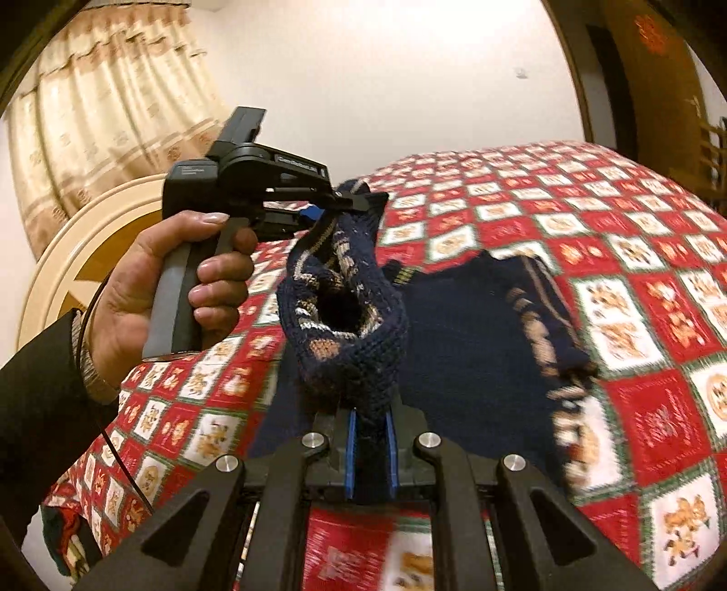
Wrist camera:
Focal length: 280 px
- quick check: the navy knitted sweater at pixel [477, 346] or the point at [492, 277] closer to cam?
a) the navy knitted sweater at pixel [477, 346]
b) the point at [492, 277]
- a
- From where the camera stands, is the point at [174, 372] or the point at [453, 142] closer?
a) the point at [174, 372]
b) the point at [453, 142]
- a
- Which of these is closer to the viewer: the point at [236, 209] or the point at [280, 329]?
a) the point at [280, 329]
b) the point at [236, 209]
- b
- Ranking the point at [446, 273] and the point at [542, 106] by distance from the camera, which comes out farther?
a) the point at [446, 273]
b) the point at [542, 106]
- b
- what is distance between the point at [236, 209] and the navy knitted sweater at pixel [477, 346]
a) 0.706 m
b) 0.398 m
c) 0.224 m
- c
